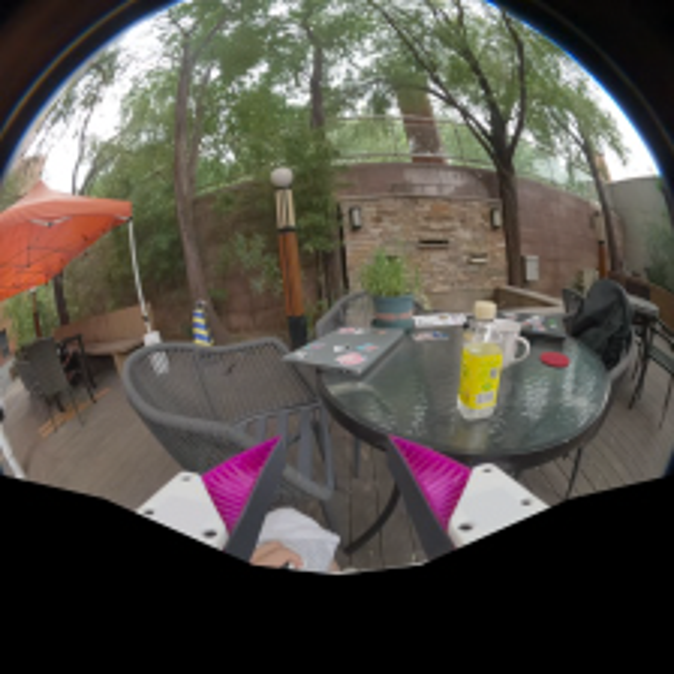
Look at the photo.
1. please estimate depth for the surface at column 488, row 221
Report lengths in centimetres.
Somewhere near 290.8 centimetres.
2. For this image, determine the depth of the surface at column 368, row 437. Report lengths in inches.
The camera is 15.0 inches from the surface at column 368, row 437.
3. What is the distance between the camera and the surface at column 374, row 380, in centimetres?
53.2 centimetres or so.
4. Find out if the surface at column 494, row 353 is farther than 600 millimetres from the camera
No.
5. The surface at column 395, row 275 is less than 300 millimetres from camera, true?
No.
